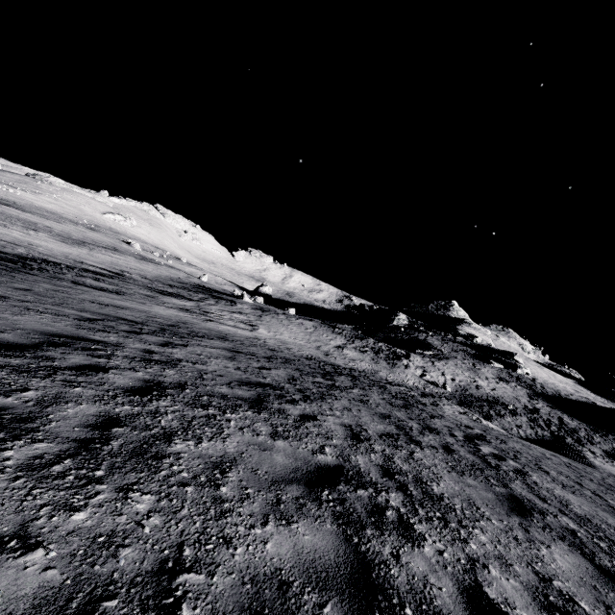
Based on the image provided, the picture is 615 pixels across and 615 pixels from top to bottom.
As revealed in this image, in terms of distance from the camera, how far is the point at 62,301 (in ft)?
32.3

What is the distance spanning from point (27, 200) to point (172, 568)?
83.9m

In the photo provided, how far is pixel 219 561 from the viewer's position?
2227 millimetres

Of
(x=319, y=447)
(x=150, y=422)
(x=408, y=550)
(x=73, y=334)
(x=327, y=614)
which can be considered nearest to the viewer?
(x=327, y=614)

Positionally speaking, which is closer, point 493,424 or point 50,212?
point 493,424

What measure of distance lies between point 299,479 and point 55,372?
379 centimetres

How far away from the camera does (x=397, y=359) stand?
96.2 feet

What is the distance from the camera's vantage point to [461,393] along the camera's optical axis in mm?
25516

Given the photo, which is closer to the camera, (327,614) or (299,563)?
(327,614)

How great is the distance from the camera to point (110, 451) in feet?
10.1

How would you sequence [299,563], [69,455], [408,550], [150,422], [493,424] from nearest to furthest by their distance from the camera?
1. [299,563]
2. [69,455]
3. [408,550]
4. [150,422]
5. [493,424]

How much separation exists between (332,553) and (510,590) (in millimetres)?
1959

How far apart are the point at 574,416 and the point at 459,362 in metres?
12.9

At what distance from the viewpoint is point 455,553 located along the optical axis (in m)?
3.39

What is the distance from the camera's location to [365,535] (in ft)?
10.3

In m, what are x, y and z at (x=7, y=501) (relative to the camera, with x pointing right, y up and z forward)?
(-2.07, -1.33, 2.12)

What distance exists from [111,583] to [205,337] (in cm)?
1116

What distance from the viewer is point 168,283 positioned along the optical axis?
99.3 ft

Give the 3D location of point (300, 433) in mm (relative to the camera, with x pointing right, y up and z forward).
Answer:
(-126, -2215, 5391)

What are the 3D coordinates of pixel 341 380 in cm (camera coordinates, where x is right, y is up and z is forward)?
(152, -324, 1374)

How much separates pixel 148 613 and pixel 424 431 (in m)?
8.74

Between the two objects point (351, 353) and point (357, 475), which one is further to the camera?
point (351, 353)

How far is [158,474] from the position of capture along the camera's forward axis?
9.73 ft
